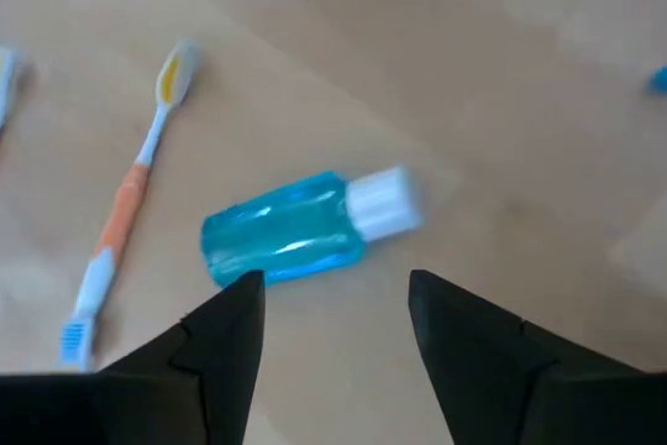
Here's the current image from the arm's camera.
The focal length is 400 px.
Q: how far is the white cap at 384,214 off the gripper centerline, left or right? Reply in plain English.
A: Taken left-right from the claw, the white cap at 384,214 is located 0.016 meters to the right.
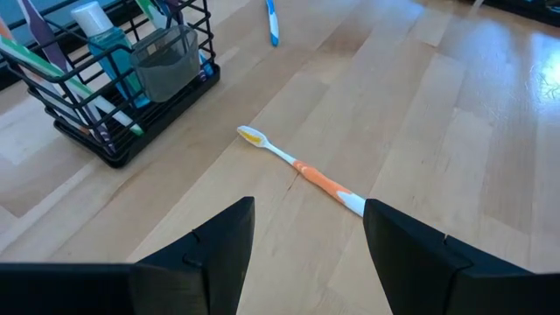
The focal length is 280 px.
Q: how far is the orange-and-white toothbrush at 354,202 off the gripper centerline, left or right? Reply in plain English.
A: Taken left-right from the claw, the orange-and-white toothbrush at 354,202 is located 0.054 meters to the right.
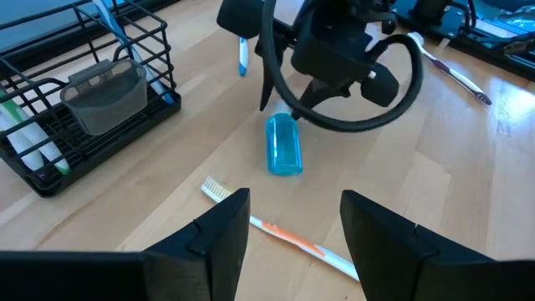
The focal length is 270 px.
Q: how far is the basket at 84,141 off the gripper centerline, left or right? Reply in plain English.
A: Taken left-right from the claw, the basket at 84,141 is located 0.170 meters to the left.
